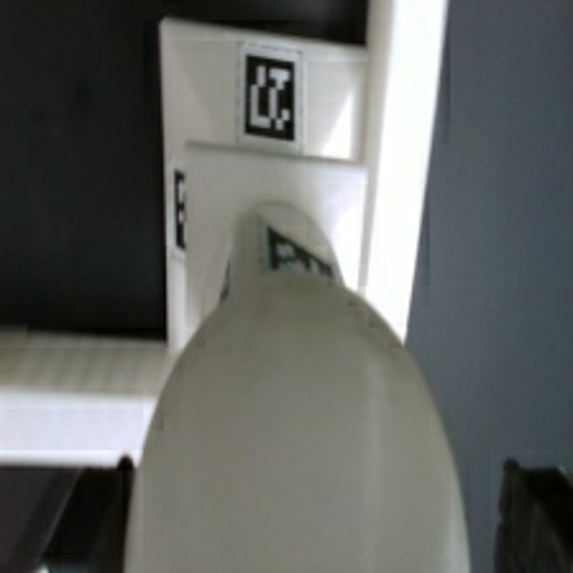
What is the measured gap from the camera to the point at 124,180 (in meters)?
0.183

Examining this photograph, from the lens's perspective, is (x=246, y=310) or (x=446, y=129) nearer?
(x=246, y=310)

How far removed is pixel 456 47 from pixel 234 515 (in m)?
0.170

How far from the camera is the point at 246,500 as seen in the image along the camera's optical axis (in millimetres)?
64

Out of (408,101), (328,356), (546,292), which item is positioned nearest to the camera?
(328,356)

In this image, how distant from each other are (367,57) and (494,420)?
0.145 m

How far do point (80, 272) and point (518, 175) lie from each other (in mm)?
215

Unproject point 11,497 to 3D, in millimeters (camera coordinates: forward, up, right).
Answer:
(212, -64, -147)

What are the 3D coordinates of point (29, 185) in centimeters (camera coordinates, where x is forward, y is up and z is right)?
(17.8, 2.4, -11.5)

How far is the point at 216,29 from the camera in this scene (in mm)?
168

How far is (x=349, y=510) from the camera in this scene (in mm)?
64

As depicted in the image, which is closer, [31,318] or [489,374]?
[31,318]

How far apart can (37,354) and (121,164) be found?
0.061 metres

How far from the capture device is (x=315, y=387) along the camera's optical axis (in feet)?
0.223

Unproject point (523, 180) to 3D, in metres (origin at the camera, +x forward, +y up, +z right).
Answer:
(0.205, 0.029, 0.117)

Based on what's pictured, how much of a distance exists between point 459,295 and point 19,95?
21.4 centimetres

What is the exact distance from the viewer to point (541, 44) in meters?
0.191

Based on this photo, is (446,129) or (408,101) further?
(446,129)

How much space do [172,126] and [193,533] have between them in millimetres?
127

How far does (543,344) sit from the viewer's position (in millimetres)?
228

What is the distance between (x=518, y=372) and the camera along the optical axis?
23.0 centimetres

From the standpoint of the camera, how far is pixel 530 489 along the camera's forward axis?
0.249 ft

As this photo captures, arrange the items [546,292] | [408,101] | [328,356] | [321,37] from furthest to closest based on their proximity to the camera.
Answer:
[546,292] → [321,37] → [408,101] → [328,356]
